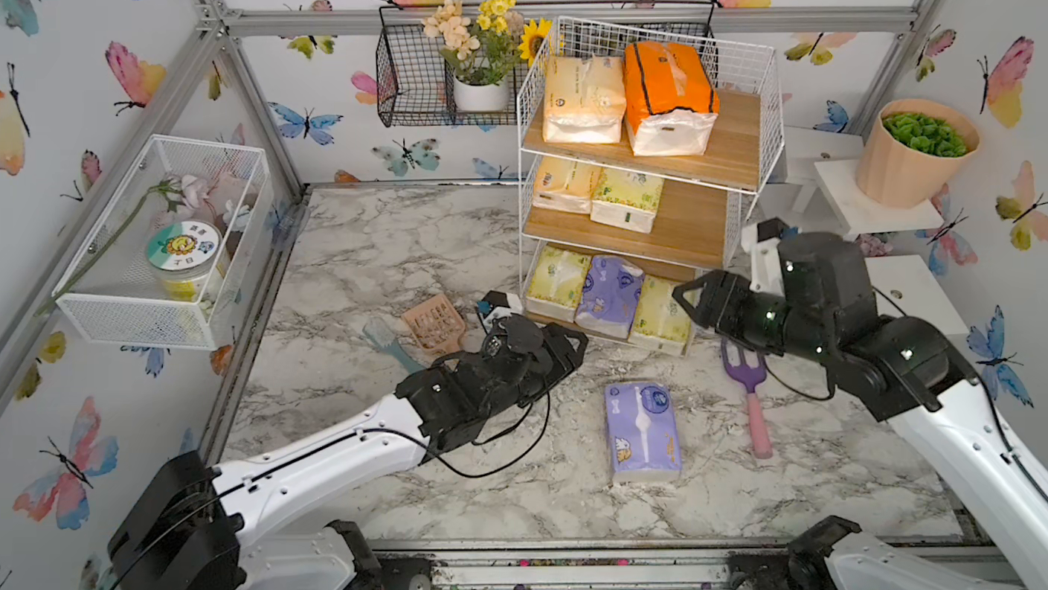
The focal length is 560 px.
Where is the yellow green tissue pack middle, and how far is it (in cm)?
(619, 199), 80.0 cm
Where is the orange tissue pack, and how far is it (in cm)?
(670, 103), 65.6 cm
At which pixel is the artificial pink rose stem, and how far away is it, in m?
(186, 193), 0.765 m
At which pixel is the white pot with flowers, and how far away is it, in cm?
(489, 40), 86.7 cm
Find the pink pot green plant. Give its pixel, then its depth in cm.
(913, 151), 78.8 cm
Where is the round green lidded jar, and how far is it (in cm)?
(181, 254), 65.8 cm
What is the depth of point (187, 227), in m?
0.68
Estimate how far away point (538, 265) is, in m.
1.02
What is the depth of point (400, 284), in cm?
107.4
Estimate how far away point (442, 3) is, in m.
0.86
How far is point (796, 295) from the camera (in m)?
0.52
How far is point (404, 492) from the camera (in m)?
0.83
